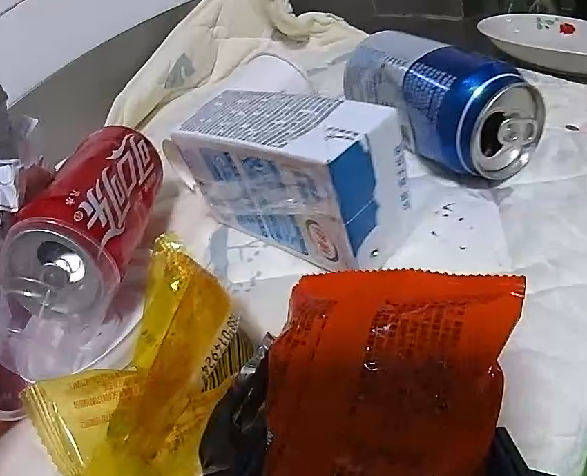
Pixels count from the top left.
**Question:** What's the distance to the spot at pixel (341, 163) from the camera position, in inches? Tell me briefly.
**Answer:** The spot at pixel (341, 163) sits 5.5in from the camera.

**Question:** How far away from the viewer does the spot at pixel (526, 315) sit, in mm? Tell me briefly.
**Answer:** From the viewpoint of this photo, the spot at pixel (526, 315) is 141mm away.

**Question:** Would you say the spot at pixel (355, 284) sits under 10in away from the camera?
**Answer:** Yes.

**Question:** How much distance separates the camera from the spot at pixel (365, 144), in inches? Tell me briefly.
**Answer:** Along the camera's viewing axis, the spot at pixel (365, 144) is 5.7in out.

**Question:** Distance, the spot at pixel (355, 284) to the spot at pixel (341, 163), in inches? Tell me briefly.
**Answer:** The 3D distance between the spot at pixel (355, 284) and the spot at pixel (341, 163) comes to 1.6in.

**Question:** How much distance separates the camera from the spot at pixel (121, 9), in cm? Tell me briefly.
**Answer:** The spot at pixel (121, 9) is at a depth of 43.6cm.

